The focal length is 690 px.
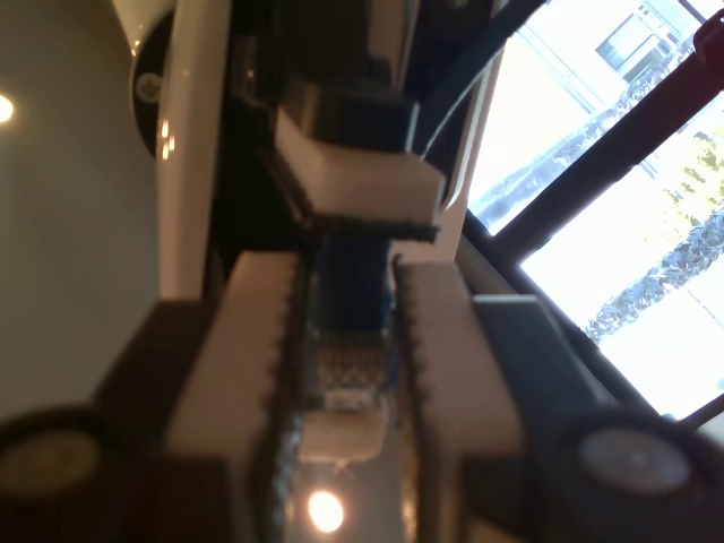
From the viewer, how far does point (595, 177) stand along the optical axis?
7.964 ft

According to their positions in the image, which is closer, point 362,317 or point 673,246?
point 362,317

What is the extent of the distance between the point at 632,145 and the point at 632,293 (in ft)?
2.549

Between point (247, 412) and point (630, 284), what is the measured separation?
3060 mm

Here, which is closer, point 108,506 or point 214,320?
point 108,506

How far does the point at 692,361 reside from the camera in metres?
2.633

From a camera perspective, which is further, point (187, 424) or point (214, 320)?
point (214, 320)

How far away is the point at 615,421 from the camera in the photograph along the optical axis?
0.242ft

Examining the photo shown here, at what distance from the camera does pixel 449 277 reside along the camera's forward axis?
11.4 cm

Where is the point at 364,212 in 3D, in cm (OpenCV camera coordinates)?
(0.1, -1.0, 11.3)

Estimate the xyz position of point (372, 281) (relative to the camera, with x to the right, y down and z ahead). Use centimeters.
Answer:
(0.2, 0.1, 11.4)

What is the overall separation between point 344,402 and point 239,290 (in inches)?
0.97

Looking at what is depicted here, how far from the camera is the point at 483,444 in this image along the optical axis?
0.075 metres

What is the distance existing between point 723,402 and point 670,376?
290 millimetres

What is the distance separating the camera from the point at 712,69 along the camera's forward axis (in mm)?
2140

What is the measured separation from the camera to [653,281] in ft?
9.560

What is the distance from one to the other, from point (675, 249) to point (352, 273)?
313.6cm

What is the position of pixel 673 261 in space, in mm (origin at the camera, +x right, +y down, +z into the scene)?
(1325, -59, 2928)

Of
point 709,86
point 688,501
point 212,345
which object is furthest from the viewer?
point 709,86

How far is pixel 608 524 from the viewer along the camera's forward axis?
6.6cm

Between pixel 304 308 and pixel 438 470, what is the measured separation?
4.5 cm

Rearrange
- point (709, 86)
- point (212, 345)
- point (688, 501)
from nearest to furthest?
point (688, 501) → point (212, 345) → point (709, 86)

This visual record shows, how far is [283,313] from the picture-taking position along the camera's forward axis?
101mm
